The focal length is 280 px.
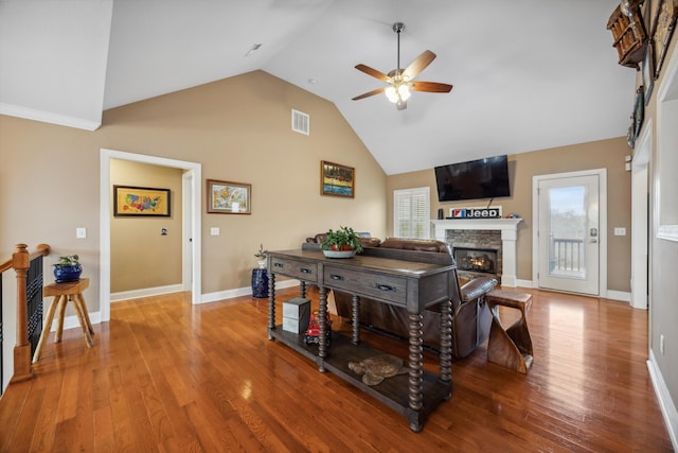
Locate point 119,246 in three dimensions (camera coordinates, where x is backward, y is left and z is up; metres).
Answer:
(-4.35, 3.44, -0.32)

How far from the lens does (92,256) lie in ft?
10.8

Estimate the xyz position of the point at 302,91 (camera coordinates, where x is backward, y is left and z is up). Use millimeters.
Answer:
(-5441, 716, 2637)

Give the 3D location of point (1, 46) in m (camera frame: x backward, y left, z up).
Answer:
(-1.86, 2.26, 1.21)

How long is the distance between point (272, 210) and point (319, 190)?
1178mm

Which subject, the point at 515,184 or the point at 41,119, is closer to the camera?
the point at 41,119

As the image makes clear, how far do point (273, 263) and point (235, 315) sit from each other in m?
1.30

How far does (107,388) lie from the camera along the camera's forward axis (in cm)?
199

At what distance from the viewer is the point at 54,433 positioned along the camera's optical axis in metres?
1.56

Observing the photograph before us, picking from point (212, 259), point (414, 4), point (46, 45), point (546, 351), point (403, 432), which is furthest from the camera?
point (212, 259)

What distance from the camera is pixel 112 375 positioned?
2.17 meters

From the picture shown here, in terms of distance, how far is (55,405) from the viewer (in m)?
1.79

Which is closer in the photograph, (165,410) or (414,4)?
(165,410)

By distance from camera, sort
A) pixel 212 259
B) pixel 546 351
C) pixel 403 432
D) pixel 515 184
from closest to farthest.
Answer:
pixel 403 432
pixel 546 351
pixel 212 259
pixel 515 184

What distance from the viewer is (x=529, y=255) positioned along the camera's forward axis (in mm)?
5199

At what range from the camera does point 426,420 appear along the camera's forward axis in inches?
65.6

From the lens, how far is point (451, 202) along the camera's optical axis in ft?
20.4

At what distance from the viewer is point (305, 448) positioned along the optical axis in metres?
1.47

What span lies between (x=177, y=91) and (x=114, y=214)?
2.13 meters

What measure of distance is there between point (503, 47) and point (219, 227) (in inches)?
185

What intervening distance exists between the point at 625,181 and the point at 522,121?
5.73 ft

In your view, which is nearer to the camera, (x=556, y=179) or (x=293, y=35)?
(x=293, y=35)

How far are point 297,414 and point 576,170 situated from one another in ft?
18.5
